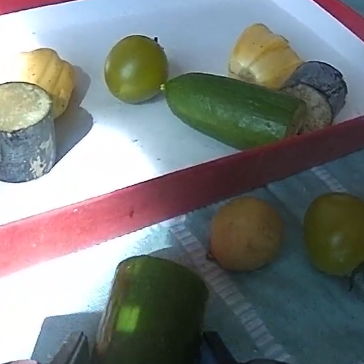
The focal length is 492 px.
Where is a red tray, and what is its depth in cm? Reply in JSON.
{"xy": [96, 233], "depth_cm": 19.3}
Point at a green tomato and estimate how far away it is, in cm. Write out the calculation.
Position in the image: (135, 68)
Edges: (104, 65), (168, 73)
Apparent size = √((168 - 104)² + (73 - 65)²) = 64 px
Real size ≈ 3.4 cm
Depth = focal length × real size / apparent size = 492 × 3.4 / 64 = 26.1 cm
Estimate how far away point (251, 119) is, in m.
0.22
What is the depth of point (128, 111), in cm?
25.8
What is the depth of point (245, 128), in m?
0.22
